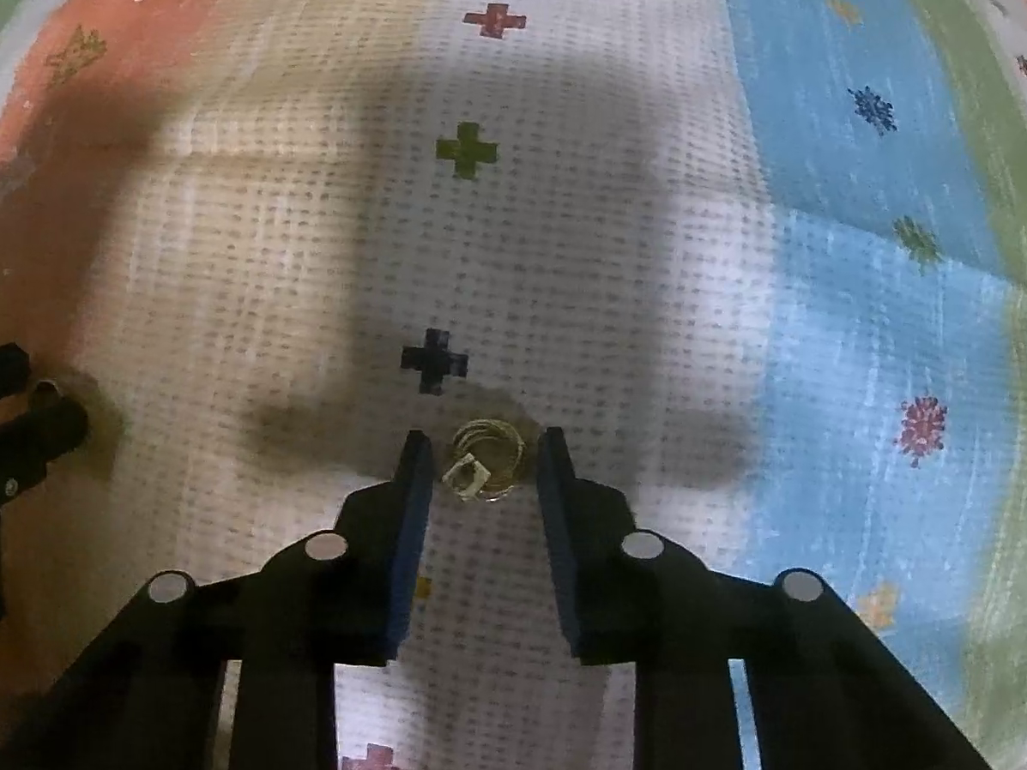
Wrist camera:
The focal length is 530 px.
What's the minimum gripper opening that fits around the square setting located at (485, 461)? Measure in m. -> About 0.017 meters across.
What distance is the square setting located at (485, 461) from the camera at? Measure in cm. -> Around 12.0 centimeters.
